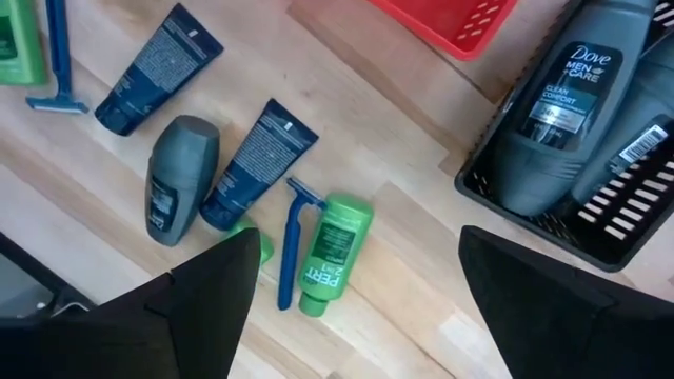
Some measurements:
Would it be a mistake to describe the razor located at 290,247 as being to the left of the grey oval bottle located at 174,179 in this photo? -> yes
If x were measured rightward from the left edge, which of the grey oval bottle located at 174,179 and the image centre would have the higher x, the centre or the object? -> the centre
